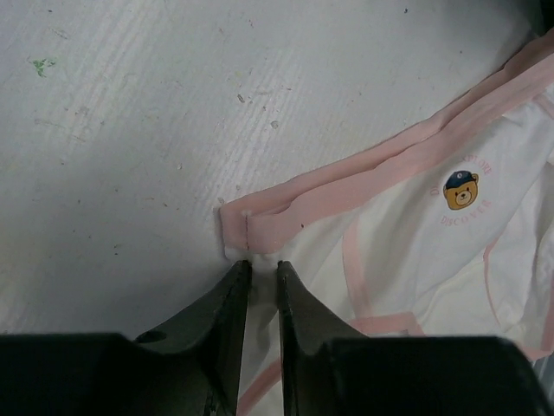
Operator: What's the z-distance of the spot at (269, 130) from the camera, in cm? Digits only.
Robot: 15.0
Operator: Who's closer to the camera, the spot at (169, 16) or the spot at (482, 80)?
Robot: spot at (169, 16)
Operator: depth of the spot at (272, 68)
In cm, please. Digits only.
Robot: 14.7
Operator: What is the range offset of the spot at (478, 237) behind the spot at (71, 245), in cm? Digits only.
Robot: 7.7
